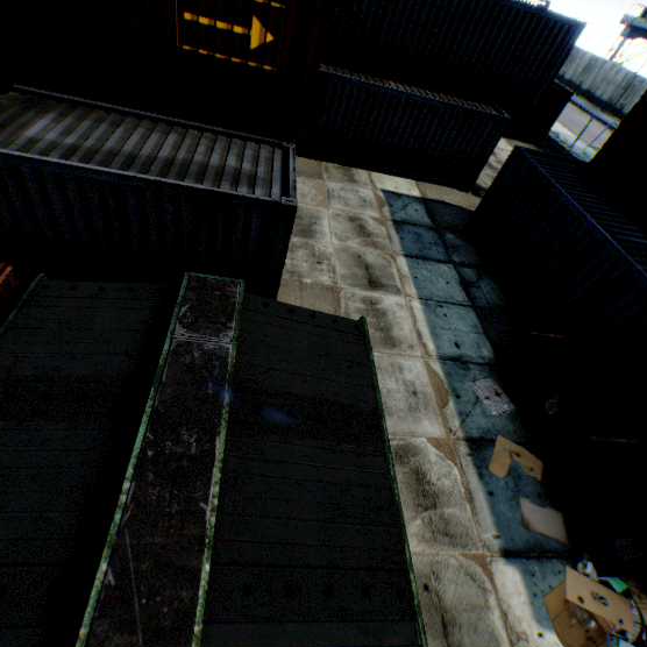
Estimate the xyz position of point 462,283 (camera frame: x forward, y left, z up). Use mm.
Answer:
(11410, -4175, 1219)

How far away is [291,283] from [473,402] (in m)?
5.07

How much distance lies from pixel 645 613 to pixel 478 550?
9.20 feet

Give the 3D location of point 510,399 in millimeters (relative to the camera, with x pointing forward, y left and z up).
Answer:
(8726, -4238, -1729)

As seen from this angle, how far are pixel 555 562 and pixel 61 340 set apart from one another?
7.99 metres

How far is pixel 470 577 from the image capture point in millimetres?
6000

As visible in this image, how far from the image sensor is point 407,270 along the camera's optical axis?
36.6ft

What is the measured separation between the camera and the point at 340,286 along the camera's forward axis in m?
9.89

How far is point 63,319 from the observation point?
10.1 feet

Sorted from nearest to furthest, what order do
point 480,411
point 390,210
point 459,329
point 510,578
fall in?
1. point 510,578
2. point 480,411
3. point 459,329
4. point 390,210

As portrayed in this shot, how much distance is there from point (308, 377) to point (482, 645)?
5.17 metres

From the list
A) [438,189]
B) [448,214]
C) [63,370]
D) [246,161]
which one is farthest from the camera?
[438,189]

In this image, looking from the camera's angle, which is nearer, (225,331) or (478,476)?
(225,331)

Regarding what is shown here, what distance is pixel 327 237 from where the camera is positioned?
11.3 metres

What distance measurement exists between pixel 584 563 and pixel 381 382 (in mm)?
4514

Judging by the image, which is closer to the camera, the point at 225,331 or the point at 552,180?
the point at 225,331

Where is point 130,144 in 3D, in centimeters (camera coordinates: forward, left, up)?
(653, 350, 324)

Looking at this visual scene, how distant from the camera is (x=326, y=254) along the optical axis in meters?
10.7

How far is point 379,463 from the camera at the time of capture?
9.88 ft

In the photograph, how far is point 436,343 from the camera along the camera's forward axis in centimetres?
935

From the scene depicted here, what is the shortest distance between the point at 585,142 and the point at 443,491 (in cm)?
3193

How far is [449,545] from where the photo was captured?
246 inches

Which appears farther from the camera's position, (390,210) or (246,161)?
(390,210)
